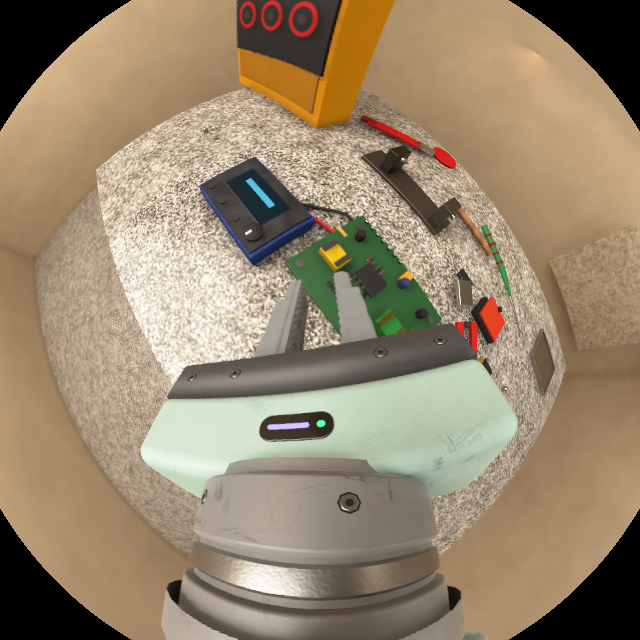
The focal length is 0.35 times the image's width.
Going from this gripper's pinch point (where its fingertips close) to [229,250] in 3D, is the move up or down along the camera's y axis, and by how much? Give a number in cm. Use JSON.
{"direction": "up", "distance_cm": 10.6}

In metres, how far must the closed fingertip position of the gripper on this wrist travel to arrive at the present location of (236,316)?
0.241

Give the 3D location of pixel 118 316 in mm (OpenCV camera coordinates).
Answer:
(-1188, -21, 942)

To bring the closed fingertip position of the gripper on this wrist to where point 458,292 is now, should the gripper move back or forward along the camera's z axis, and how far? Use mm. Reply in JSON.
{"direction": "forward", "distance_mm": 241}

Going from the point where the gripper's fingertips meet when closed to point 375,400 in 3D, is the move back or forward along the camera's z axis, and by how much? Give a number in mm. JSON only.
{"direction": "back", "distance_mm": 132}

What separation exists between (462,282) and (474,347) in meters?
0.148

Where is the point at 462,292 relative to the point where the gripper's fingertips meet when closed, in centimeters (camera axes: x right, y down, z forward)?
(31.4, -3.5, 24.0)

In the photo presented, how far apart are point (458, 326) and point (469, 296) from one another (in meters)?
0.080

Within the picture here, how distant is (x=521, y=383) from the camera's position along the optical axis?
0.471 m

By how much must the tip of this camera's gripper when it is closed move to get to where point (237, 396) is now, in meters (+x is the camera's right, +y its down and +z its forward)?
(-0.027, 0.050, -0.119)

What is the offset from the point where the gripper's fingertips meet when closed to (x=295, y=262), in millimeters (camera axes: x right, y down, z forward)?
(-45, -78, 210)

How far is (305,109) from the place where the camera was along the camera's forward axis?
1.389ft

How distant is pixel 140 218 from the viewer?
0.362m

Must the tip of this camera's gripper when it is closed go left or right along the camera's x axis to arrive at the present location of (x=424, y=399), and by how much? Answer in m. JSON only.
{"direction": "right", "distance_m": 0.025}

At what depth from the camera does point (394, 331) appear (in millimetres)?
383

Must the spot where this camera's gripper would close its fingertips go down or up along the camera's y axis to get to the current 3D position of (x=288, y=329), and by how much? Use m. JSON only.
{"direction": "down", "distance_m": 0.030}

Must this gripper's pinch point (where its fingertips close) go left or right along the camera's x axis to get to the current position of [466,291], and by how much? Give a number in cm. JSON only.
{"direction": "right", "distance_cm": 32.8}

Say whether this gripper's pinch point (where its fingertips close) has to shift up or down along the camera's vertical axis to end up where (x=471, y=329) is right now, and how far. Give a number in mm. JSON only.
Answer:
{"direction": "down", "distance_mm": 47}

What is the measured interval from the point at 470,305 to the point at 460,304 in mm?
33

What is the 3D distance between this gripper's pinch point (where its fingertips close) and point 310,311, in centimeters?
21.3
